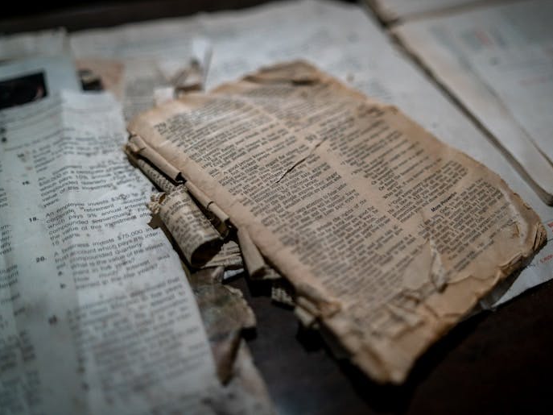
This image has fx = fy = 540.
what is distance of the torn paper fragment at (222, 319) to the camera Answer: 204 millimeters
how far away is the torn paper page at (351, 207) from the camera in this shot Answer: 221 millimeters
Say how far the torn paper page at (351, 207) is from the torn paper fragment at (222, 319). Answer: 67 millimeters
